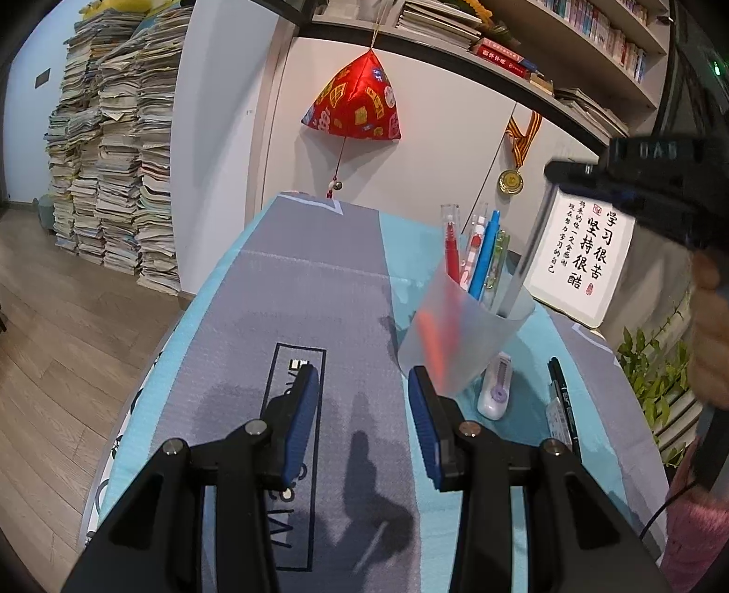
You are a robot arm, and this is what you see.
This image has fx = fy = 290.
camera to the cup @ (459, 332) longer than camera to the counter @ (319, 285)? no
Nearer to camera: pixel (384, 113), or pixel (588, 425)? pixel (588, 425)
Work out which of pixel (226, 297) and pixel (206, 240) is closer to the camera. pixel (226, 297)
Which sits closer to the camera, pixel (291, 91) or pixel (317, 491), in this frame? pixel (317, 491)
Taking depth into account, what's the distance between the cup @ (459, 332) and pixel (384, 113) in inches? 18.2 inches
